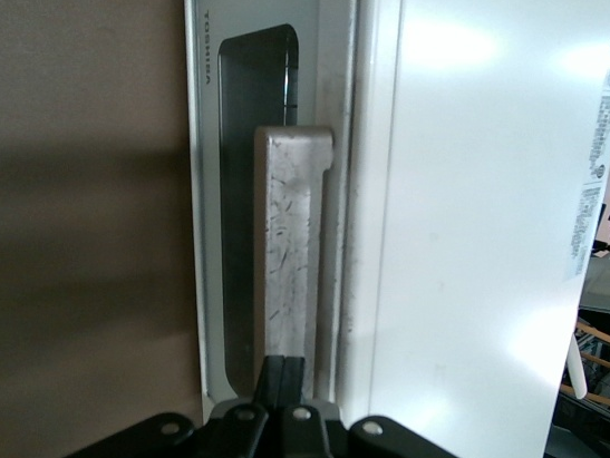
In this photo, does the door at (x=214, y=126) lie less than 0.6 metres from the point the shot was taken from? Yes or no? yes
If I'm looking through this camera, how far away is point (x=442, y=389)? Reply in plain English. 0.212 metres or so.
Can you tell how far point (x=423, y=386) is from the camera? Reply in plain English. About 0.202 metres.
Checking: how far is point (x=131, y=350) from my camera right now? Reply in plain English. It's about 0.336 metres away.
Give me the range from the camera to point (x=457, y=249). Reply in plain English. Its depth is about 0.189 metres.
